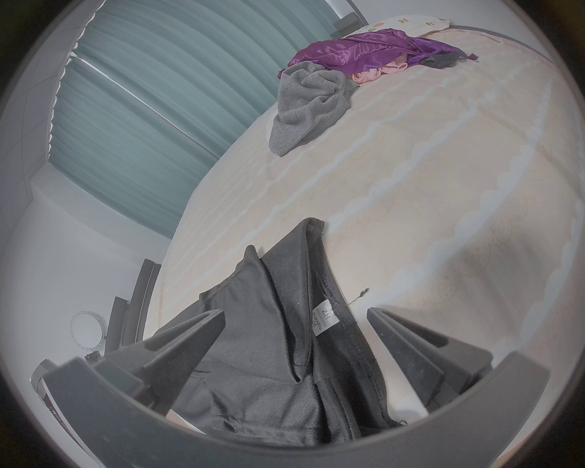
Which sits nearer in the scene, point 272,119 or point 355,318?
point 355,318

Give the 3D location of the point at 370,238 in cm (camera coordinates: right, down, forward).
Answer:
(6.2, 0.3, 11.7)

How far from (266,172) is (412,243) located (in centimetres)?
28.0

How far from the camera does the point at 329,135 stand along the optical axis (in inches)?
8.65

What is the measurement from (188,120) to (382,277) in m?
1.737

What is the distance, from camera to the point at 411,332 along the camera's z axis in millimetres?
54

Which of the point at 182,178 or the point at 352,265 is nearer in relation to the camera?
the point at 352,265

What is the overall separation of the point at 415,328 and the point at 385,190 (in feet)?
0.365

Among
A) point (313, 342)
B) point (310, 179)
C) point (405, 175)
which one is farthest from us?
point (310, 179)

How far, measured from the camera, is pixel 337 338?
92 millimetres

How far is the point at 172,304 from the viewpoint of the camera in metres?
0.364

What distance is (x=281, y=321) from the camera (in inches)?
4.47

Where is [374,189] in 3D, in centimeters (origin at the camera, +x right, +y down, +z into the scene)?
(7.6, -4.1, 13.2)

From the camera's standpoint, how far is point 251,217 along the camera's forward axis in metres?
0.258

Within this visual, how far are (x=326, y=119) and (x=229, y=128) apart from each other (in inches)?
55.36

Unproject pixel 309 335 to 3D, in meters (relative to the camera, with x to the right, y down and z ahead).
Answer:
(0.012, 0.069, 0.097)

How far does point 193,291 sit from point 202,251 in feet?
0.323

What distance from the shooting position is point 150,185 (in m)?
1.423

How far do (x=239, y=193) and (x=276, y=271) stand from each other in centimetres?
26.6

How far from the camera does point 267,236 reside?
0.673 ft

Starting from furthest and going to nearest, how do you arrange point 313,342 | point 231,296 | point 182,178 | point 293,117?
point 182,178 → point 293,117 → point 231,296 → point 313,342

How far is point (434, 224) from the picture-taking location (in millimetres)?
88

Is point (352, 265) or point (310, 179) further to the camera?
point (310, 179)
